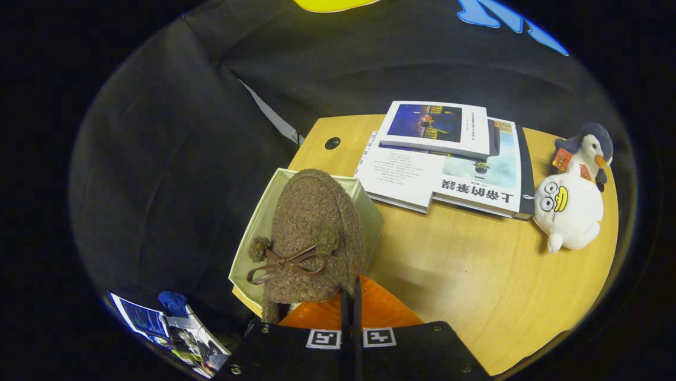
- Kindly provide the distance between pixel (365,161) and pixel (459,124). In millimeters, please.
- 233mm.
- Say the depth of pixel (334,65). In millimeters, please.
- 534mm.
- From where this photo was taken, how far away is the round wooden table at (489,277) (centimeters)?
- 24.7cm.
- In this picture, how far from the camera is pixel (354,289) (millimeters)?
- 110mm.
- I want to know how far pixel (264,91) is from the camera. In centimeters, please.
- 77.8cm.
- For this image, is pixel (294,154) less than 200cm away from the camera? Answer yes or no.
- Yes.
